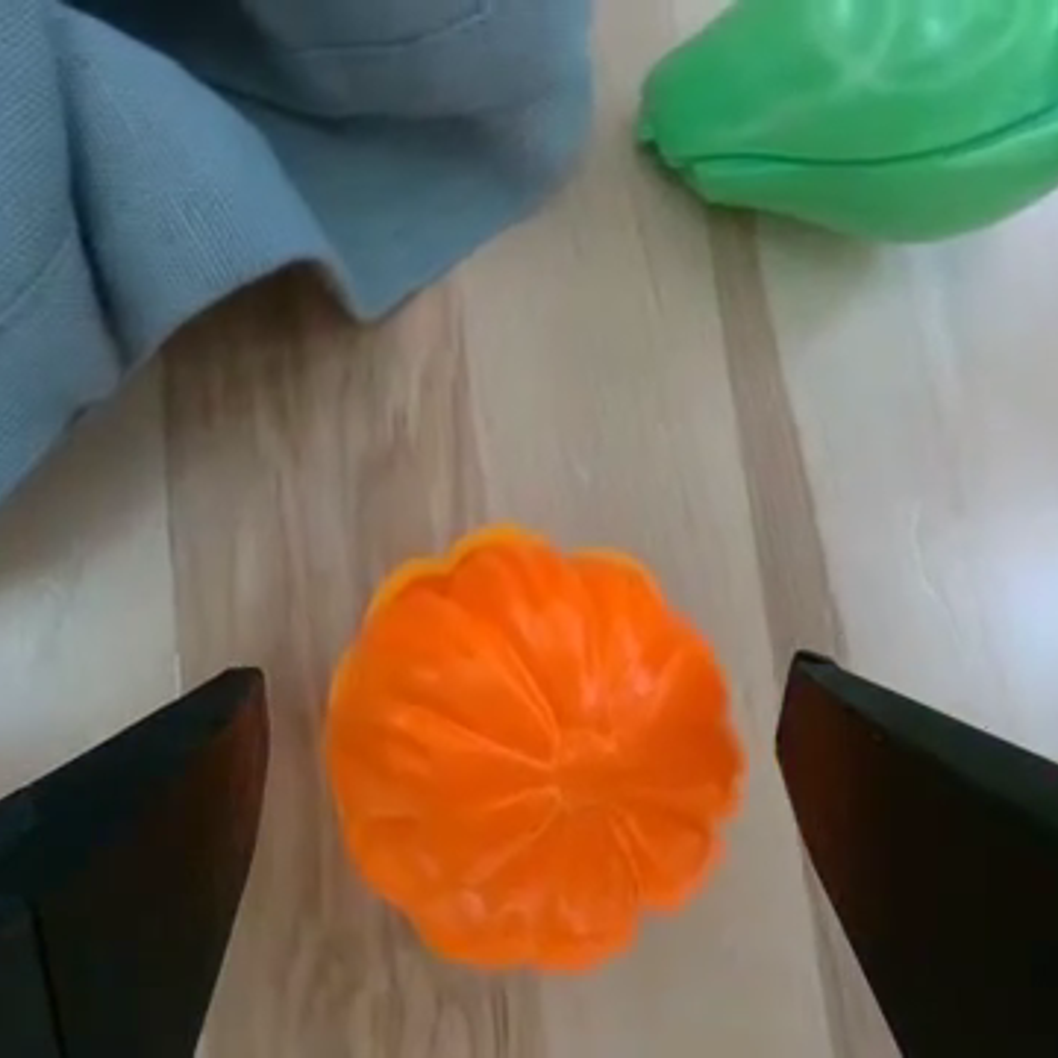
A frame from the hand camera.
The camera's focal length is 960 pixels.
Viewed from the camera, which direction does the ribbed orange toy fruit near (533,753) move if it trades places with the round green cabbage-like toy near (880,119): left or right? right
Loading items starting from the right side of the image, is the round green cabbage-like toy near (880,119) loaded after or before the ribbed orange toy fruit near (533,753)? before
If a banner gradually covered the image from the top down, which of the round green cabbage-like toy near (880,119) or the ribbed orange toy fruit near (533,753) would be hidden first? the round green cabbage-like toy
